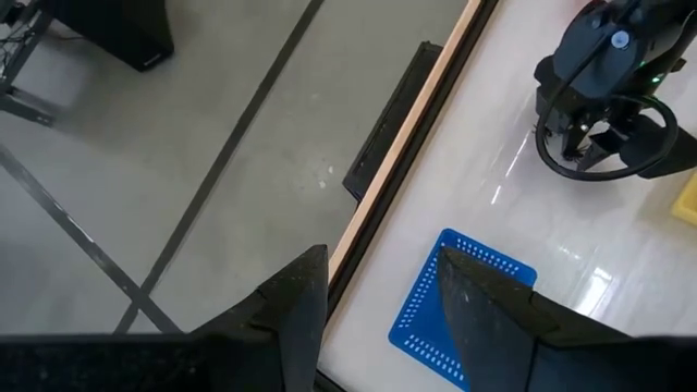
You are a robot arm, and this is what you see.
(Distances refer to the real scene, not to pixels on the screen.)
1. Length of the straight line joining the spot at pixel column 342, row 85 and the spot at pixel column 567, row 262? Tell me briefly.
Just about 1.347 m.
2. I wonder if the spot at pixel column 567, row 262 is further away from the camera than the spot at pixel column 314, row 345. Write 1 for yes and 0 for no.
1
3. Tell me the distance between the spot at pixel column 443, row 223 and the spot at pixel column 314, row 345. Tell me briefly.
About 0.421 m.
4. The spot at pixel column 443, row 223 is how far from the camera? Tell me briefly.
Roughly 0.483 m from the viewpoint.
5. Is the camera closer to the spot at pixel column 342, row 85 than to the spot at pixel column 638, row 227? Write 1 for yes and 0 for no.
0
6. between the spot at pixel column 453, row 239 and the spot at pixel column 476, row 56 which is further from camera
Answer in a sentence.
The spot at pixel column 476, row 56 is the more distant one.
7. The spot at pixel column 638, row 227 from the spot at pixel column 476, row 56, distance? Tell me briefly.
roughly 0.310 m
